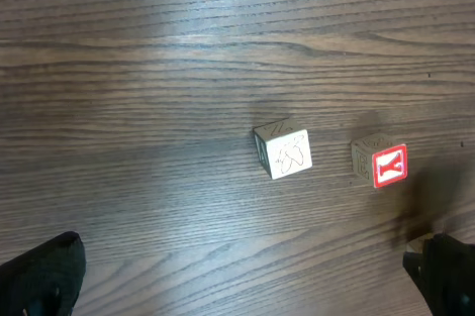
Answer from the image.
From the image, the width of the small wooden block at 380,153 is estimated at 40mm.
